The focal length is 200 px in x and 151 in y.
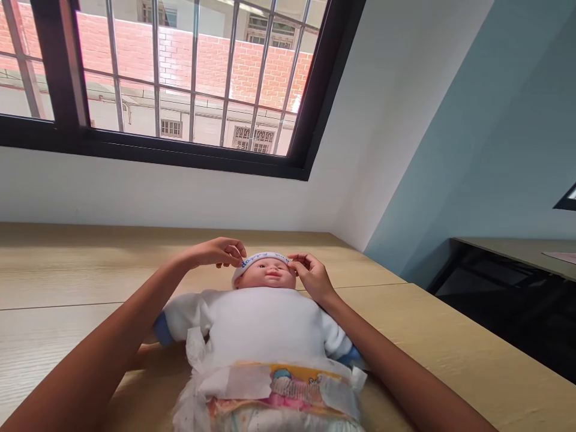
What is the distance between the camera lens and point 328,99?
0.65 metres

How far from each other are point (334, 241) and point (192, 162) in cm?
64.3

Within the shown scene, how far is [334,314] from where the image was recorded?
320 millimetres

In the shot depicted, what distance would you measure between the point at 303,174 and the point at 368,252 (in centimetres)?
45.4

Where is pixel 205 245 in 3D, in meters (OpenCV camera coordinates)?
(-0.130, 0.063, 0.299)

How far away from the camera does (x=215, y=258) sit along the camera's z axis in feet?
1.00

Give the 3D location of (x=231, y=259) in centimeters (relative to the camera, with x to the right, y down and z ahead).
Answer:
(-9.8, 10.0, 33.3)

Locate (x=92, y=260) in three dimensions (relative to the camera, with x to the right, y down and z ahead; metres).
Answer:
(-0.474, 0.144, 0.426)

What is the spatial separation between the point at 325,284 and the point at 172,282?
24.2cm

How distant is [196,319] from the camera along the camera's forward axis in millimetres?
253

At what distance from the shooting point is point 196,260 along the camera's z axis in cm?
28.0

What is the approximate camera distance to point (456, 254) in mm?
1289

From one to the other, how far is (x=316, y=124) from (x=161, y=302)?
0.76 metres

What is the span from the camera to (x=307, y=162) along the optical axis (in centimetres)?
73.1

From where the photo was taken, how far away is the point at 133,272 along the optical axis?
16.03 inches

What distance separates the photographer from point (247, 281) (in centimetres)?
32.3
